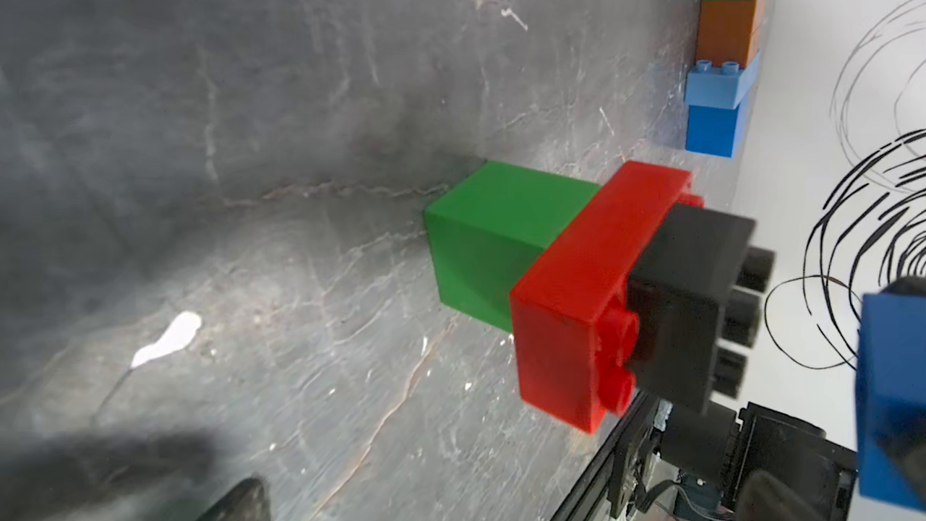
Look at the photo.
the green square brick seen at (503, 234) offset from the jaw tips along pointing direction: 0.04 m.
